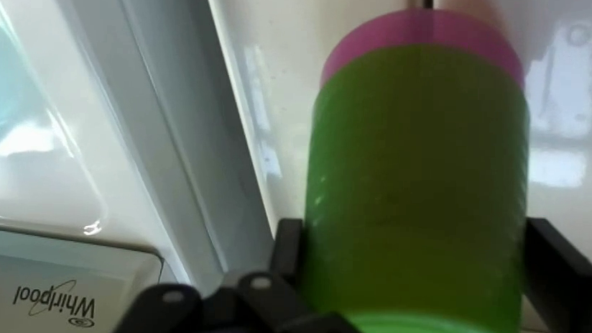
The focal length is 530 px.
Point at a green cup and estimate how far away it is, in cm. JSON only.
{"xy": [417, 172], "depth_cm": 14.2}
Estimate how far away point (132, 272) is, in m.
0.338
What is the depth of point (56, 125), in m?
0.290
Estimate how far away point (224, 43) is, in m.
0.225
